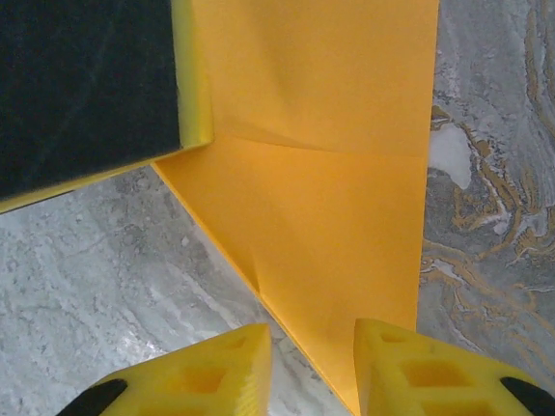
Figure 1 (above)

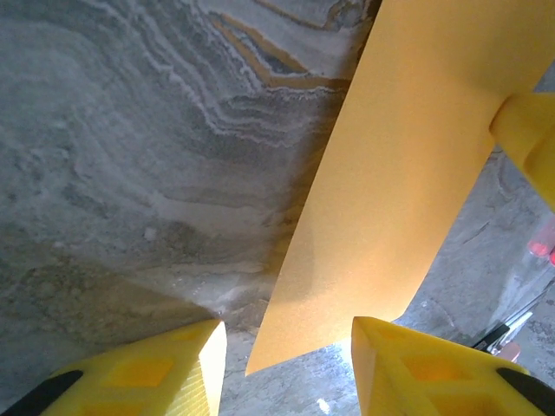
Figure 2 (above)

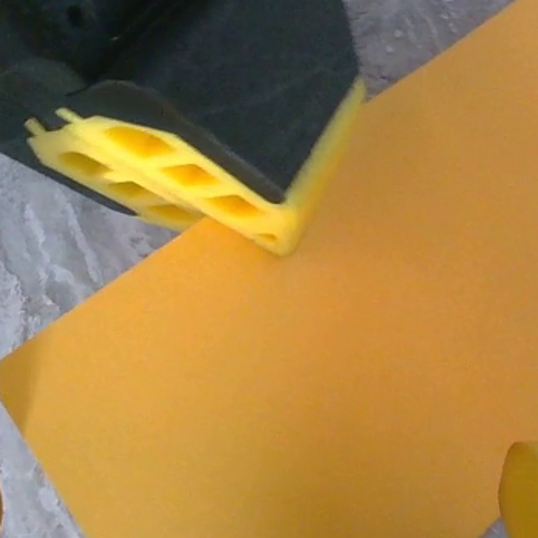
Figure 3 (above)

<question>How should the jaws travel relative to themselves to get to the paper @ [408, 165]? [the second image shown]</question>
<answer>0.037 m to the right, 0.039 m up, 0.032 m forward.</answer>
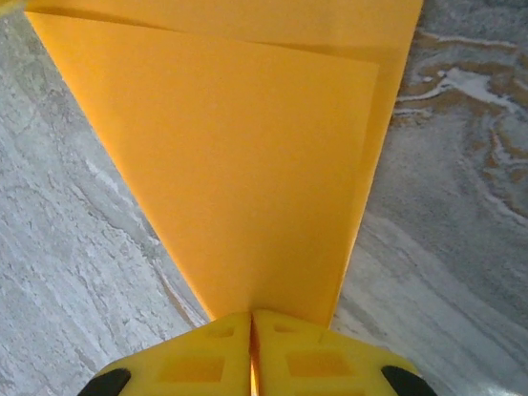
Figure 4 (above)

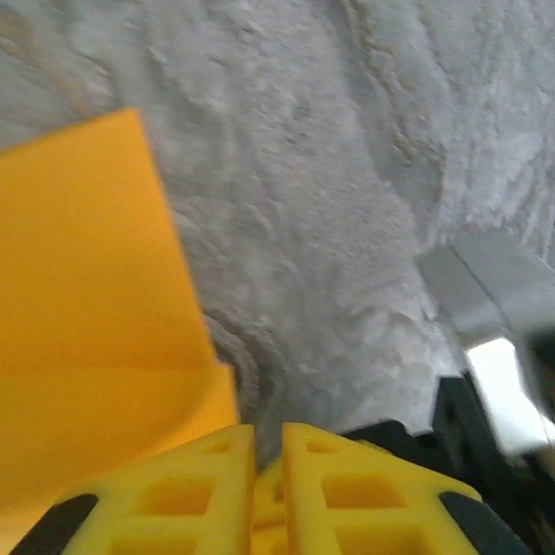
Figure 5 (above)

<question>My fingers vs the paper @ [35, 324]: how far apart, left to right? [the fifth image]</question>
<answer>0.043 m to the left.</answer>
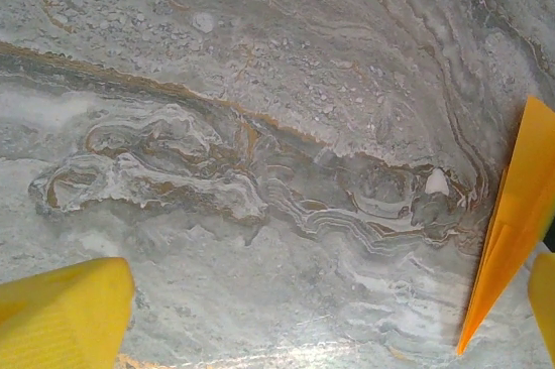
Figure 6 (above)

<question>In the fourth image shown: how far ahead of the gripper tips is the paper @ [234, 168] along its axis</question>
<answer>Approximately 0.007 m.</answer>
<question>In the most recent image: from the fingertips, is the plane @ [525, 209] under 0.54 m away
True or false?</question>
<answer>True.</answer>
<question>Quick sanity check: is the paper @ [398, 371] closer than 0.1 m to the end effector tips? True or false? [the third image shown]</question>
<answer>True.</answer>
